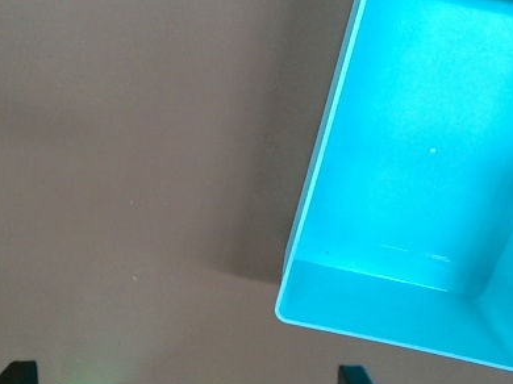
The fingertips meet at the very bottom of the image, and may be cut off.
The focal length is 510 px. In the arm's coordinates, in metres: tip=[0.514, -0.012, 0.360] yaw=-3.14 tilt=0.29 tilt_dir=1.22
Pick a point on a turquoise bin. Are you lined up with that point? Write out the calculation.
Turquoise bin: at (479, 149)
Going straight down, the gripper lands at: (250, 109)
Error right in the image ≈ 0.224 m
Error up in the image ≈ -0.034 m
Image right, in the arm's axes = (cos(yaw), sin(yaw)) = (cos(-3.14), sin(-3.14)) = (-1.000, -0.002)
Image up, in the arm's axes = (-sin(yaw), cos(yaw)) = (0.002, -1.000)
Move = error right × image right + error up × image up = 0.224 × (-1.000, -0.002) + (-0.034) × (0.002, -1.000) = (-0.224, 0.034) m
Goal = tip + move = (0.514, -0.012) + (-0.224, 0.034) = (0.290, 0.022) m
Length of the move = √((-0.224)² + 0.034²) = 0.227 m
Lined up (within 0.02 m)? 0.227 ≥ 0.02, so no
